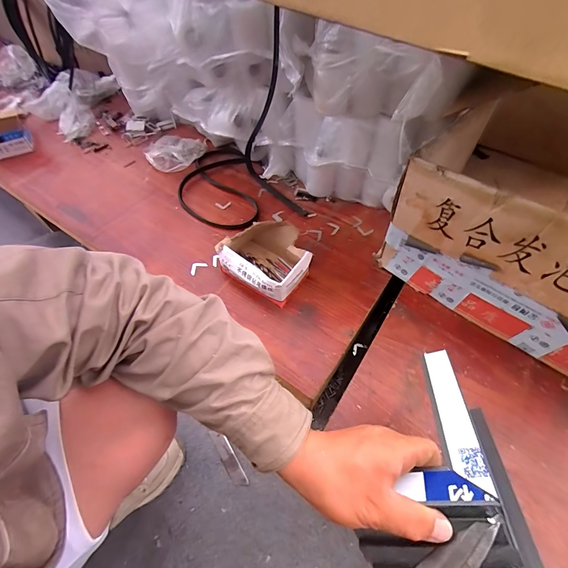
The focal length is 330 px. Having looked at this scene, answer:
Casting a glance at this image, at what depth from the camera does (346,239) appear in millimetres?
728

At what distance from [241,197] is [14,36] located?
3.523 feet

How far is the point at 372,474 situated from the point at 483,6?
1.499 ft

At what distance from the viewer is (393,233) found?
1.971 ft

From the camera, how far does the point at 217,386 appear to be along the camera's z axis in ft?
0.934

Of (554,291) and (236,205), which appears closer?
(554,291)

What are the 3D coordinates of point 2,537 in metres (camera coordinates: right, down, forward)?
(-0.166, 0.150, 0.193)

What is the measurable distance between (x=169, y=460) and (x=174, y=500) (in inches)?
3.01

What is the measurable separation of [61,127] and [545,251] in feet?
3.689

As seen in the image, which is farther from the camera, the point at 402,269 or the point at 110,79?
the point at 110,79

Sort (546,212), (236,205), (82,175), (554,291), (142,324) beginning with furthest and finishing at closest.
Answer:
(82,175), (236,205), (554,291), (546,212), (142,324)

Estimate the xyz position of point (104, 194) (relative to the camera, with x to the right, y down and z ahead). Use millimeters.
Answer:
(-464, -232, 845)

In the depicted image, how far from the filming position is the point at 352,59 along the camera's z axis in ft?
1.786

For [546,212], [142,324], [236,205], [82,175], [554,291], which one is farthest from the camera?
[82,175]

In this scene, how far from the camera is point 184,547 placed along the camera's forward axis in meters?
0.564

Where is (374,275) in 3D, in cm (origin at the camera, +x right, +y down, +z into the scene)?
(18.8, -1.8, 67.6)

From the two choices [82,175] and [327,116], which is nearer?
[327,116]

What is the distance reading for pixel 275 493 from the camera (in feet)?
1.992

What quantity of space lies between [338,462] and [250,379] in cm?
10.0

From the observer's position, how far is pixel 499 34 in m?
0.325

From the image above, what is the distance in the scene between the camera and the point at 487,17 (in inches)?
13.01

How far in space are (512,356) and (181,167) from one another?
2.722 ft

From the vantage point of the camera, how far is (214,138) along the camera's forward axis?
0.839 meters
